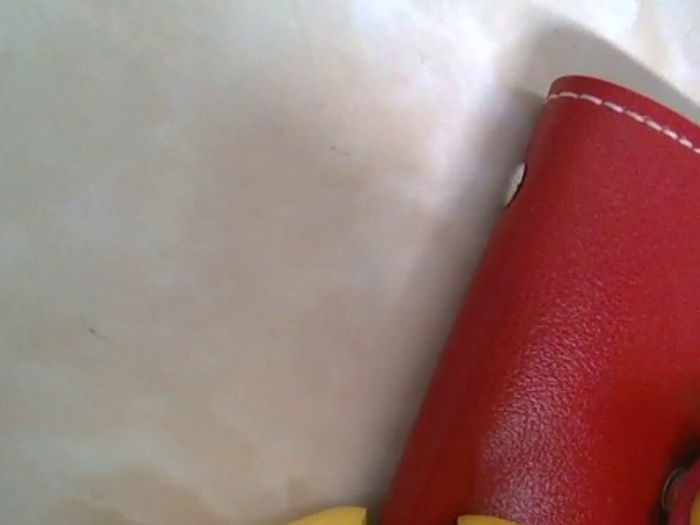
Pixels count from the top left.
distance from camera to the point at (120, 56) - 2.8in
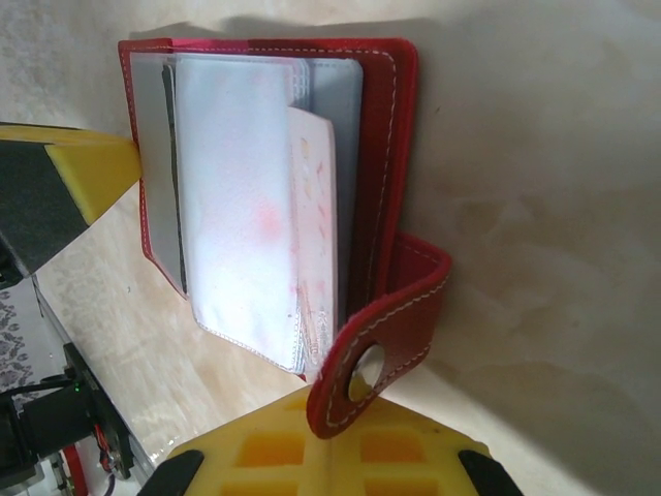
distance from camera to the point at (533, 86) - 2.7in
